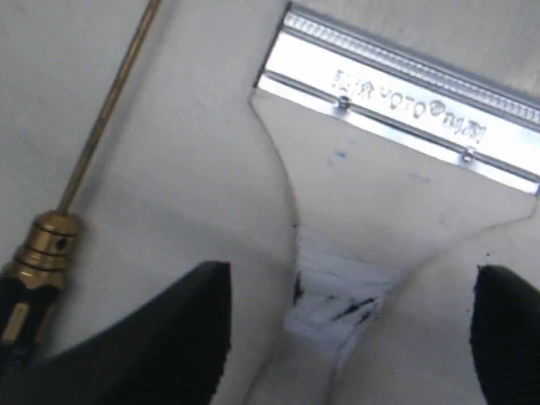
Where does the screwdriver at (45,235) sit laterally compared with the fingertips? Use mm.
Left by 90 millimetres
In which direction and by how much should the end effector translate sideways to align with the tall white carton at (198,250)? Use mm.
Not found
